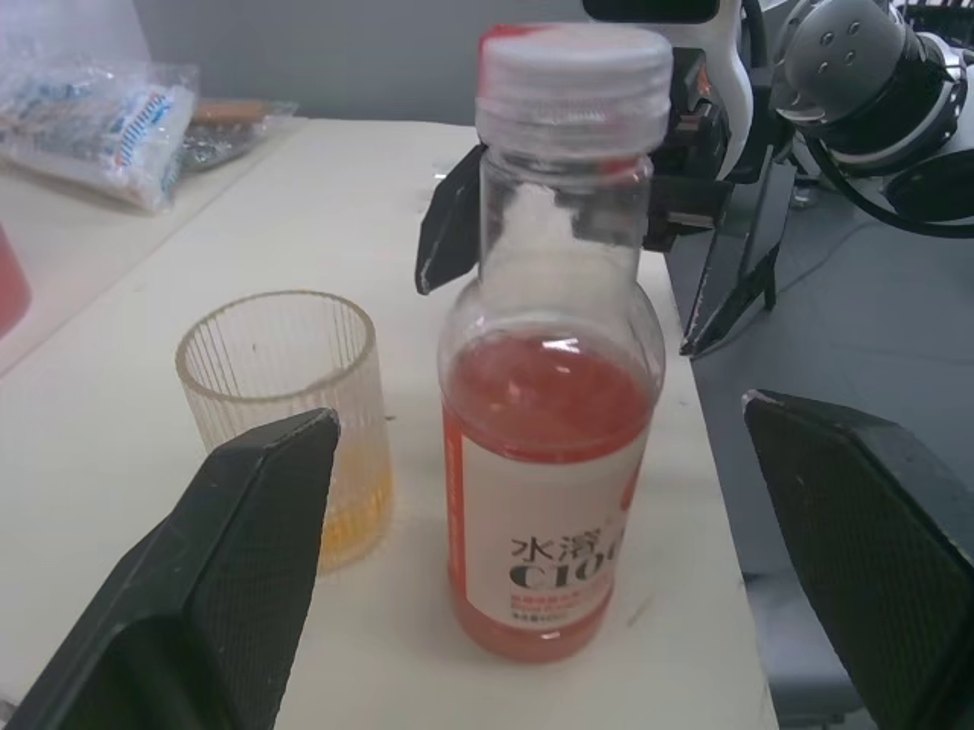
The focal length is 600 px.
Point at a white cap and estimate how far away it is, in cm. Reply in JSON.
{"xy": [569, 90], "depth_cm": 11.1}
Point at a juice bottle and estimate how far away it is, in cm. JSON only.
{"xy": [576, 125], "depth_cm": 11.5}
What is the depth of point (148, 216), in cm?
50.6
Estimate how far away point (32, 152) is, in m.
0.54
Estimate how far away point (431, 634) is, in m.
0.22
